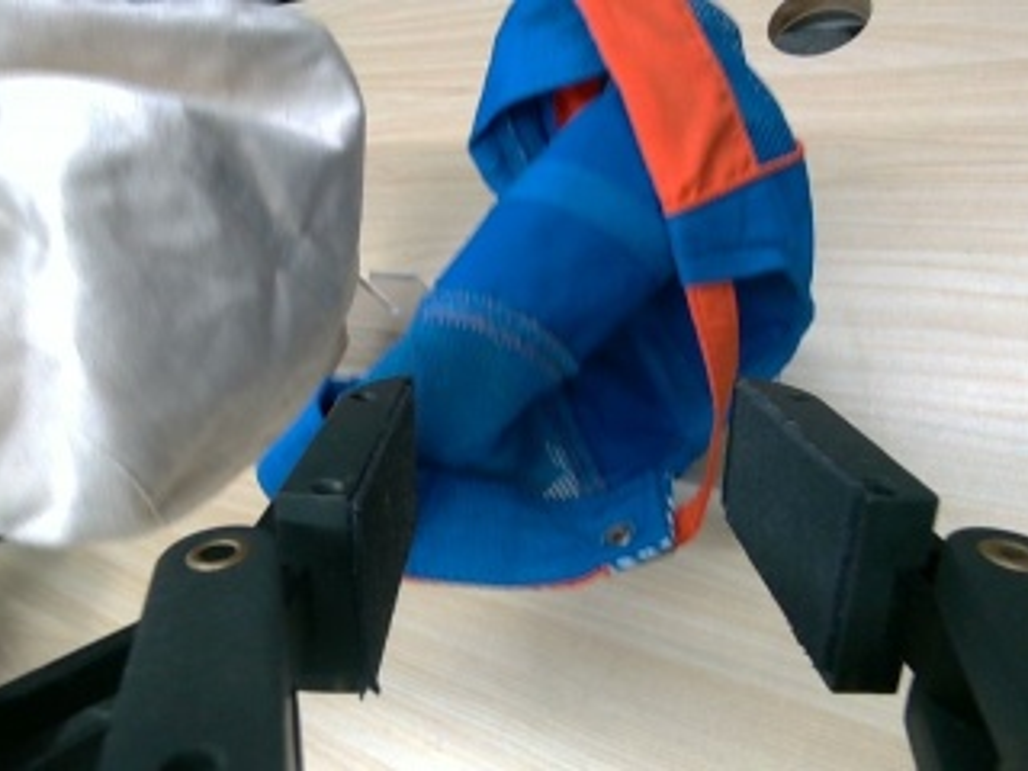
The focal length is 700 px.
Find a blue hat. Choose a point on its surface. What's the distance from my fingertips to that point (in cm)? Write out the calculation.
Where the fingertips would meet: at (568, 425), depth ≈ 11.2 cm
Blue hat: at (644, 229), depth ≈ 17.5 cm
Ahead = object depth − fingertip depth = 17.5 − 11.2 = 6.3 cm
Right of the fingertips ≈ 2.4 cm
Down from the fingertips ≈ -4.6 cm
Straight-line distance = √(ahead² + right² + down²) = √(6.3² + 2.4² + (-4.6)²) = 8.2 cm
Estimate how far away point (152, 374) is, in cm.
19.9
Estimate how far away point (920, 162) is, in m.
0.305
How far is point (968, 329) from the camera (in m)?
0.271
